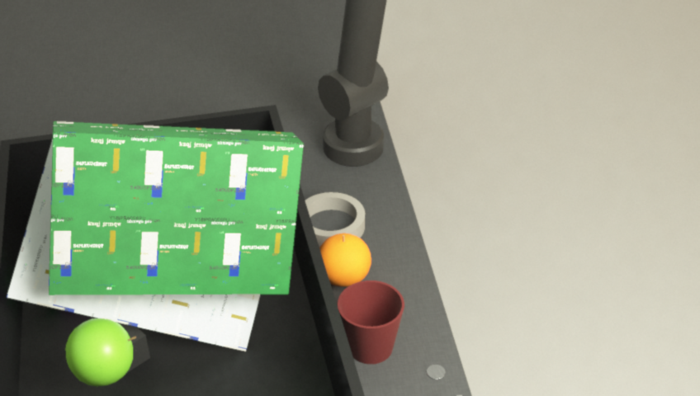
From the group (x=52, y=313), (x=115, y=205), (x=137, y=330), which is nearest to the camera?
(x=115, y=205)

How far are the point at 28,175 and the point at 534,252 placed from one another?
136.4 centimetres

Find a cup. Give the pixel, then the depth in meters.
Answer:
[371,312], 1.230 meters

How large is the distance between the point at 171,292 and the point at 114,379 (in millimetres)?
119

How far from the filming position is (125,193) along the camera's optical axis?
1.078 m

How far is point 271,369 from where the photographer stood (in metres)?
1.195

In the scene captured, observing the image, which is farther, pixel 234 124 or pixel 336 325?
pixel 234 124

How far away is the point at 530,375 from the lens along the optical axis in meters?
2.082

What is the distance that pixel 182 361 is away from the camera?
1205 millimetres

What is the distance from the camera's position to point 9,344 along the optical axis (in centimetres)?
115.7

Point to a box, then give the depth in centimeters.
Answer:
(172, 209), 109.9 centimeters

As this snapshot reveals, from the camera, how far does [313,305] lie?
124.3 cm

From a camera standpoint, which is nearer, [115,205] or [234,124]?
[115,205]

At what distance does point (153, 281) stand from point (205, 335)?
0.398ft

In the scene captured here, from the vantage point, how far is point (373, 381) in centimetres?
118.3

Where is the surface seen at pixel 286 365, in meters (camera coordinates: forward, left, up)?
(1.200, 0.079, -0.210)

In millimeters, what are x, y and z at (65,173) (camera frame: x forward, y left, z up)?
(1053, 313, 27)

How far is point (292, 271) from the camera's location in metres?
1.331

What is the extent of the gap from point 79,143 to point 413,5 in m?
2.480
